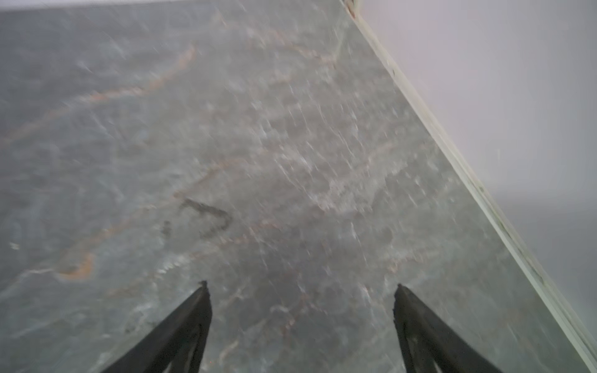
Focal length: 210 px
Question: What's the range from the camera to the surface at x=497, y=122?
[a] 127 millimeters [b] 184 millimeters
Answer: [b] 184 millimeters

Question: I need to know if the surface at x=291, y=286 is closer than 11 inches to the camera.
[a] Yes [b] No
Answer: [a] Yes

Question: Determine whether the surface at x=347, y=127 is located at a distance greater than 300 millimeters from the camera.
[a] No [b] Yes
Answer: [a] No

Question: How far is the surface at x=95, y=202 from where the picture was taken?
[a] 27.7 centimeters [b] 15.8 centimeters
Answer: [b] 15.8 centimeters

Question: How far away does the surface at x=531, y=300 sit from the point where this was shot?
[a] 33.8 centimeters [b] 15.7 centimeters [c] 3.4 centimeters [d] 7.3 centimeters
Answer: [b] 15.7 centimeters

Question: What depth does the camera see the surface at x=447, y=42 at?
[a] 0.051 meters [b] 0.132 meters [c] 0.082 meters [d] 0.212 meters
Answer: [d] 0.212 meters

